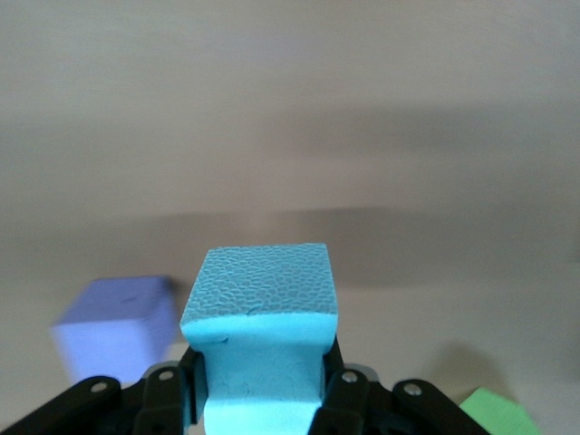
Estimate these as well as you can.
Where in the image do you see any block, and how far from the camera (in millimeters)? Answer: [261, 299], 137 mm
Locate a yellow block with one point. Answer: I'd need a view that shows the yellow block, and this one doesn't.
